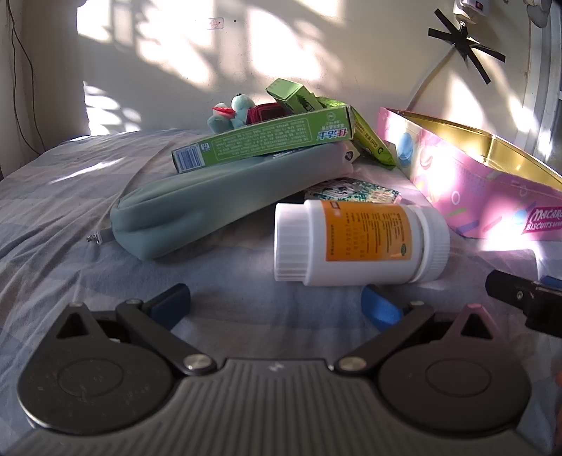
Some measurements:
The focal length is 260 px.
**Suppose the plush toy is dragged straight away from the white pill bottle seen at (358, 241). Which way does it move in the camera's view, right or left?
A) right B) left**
B) left

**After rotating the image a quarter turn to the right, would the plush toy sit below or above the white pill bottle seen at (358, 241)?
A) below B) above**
B) above

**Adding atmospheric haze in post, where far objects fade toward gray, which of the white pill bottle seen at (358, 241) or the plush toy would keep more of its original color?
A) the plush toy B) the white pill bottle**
B) the white pill bottle

